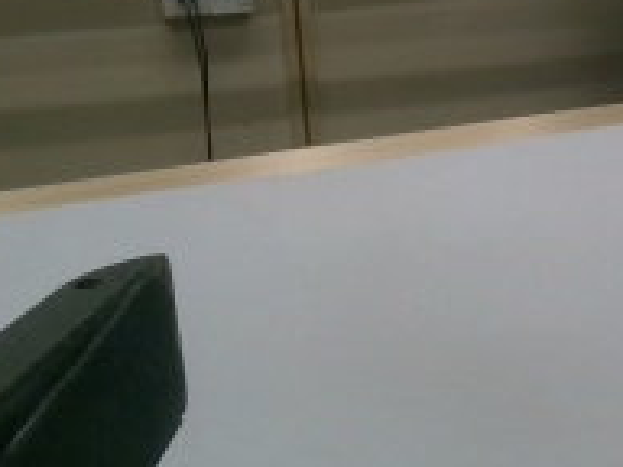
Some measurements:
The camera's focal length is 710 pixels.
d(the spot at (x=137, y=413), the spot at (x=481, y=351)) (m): 0.203
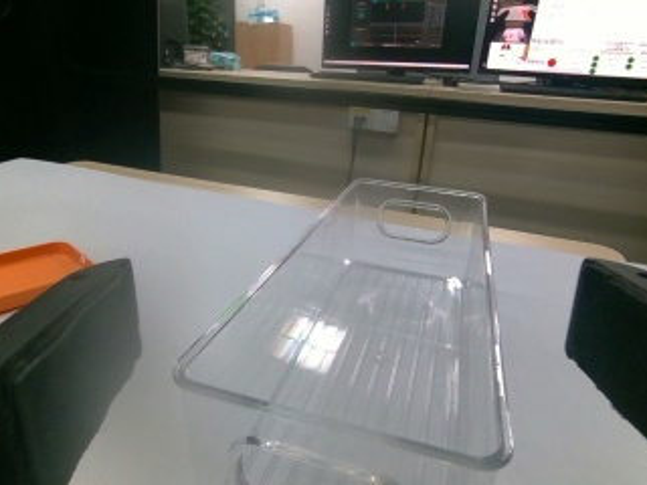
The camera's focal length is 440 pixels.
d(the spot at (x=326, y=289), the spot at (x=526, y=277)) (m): 0.179
